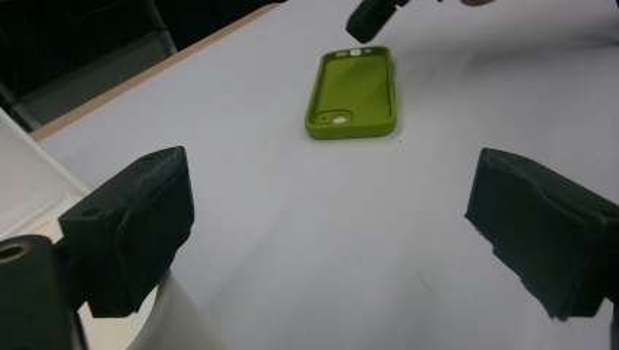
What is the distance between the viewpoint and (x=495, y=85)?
28.8 centimetres

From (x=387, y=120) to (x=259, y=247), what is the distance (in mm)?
142

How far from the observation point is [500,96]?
0.275 meters

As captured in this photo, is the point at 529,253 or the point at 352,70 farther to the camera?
the point at 352,70

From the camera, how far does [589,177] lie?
196 millimetres

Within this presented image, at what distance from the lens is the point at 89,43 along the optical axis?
5.393 ft

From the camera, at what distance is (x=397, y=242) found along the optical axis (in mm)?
185

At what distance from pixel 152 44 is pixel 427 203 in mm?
1891

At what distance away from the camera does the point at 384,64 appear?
342 mm

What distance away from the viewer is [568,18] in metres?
0.366

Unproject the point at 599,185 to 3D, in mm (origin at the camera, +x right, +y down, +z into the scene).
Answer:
(175, 6, 190)

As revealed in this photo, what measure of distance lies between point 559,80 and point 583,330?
230 mm

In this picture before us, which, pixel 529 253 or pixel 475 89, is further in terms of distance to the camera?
pixel 475 89

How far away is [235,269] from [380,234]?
90mm

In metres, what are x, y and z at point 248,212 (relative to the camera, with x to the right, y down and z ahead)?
(-0.042, 0.026, 0.223)

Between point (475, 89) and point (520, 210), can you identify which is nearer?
point (520, 210)

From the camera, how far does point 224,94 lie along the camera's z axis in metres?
0.369

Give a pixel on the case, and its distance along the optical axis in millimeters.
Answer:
(354, 91), 315 millimeters
